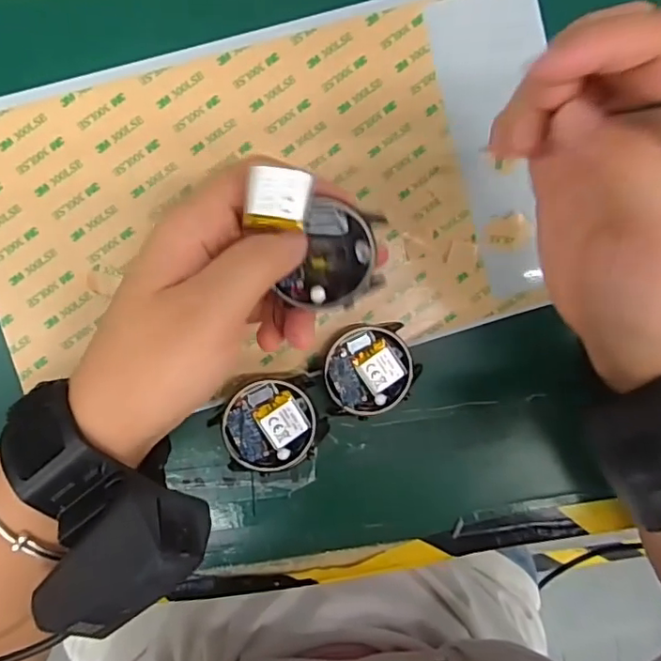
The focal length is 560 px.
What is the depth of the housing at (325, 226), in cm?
21.8
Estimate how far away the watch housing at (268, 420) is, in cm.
28.0
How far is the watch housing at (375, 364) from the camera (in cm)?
28.7
